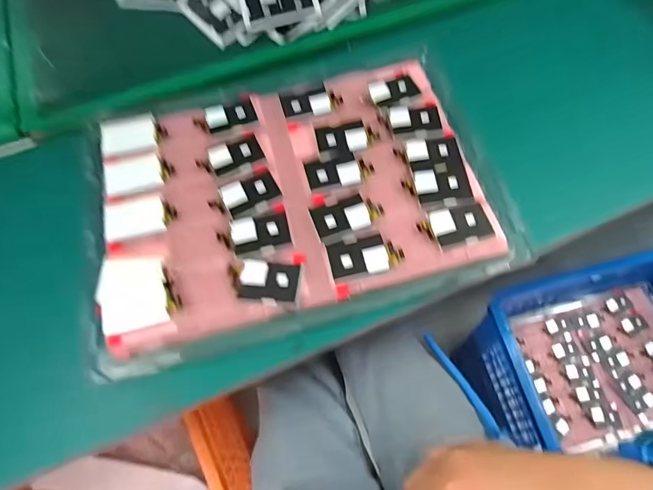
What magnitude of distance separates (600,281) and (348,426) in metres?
0.605

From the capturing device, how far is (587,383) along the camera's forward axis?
71.9 cm

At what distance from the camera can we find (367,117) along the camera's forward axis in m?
0.394

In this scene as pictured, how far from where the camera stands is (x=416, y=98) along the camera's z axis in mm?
404

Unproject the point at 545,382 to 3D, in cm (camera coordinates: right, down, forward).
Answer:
(39.0, 24.3, 73.0)

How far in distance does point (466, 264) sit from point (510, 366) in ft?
1.282

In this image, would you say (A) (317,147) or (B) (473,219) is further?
(A) (317,147)

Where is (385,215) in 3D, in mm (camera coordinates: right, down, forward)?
(49, -24, 347)

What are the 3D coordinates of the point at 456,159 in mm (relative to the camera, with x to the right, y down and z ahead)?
(115, -76, 368)

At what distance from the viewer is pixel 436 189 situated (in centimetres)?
35.8

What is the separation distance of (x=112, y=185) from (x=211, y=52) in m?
0.176

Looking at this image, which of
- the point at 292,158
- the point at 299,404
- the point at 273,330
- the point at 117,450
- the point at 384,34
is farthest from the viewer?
the point at 117,450

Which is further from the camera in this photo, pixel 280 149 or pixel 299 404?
pixel 299 404

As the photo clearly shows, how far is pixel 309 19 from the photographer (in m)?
0.449

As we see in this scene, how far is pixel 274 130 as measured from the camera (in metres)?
0.397

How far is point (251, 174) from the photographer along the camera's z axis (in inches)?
14.84

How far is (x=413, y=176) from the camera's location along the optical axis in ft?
1.196

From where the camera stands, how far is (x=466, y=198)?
0.350 m

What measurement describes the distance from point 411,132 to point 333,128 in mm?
72

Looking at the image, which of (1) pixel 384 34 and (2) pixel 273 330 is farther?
(1) pixel 384 34

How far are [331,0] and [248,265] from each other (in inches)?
12.06

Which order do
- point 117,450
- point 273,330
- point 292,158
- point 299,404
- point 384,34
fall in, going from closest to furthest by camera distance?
point 273,330 < point 292,158 < point 384,34 < point 299,404 < point 117,450
